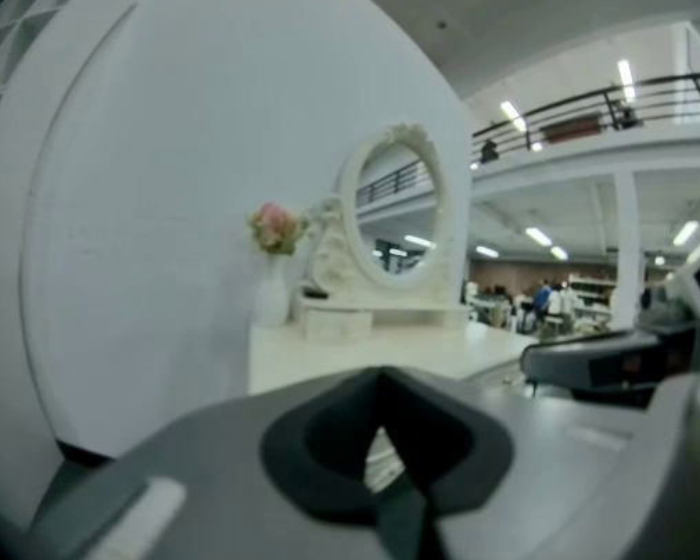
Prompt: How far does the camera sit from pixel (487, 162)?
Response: 99.6 inches.

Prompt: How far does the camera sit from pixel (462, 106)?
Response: 36.4 inches.

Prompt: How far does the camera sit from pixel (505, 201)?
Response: 111.1 inches.

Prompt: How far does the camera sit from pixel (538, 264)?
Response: 180.8 inches.

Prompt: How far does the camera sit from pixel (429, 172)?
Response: 33.3 inches.

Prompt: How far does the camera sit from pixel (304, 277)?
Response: 26.6 inches.

